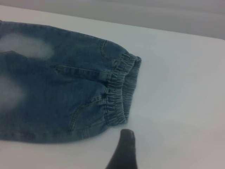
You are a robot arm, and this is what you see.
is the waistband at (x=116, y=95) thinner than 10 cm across yes
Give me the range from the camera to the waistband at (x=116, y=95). Roughly 50.5 cm from the viewpoint.
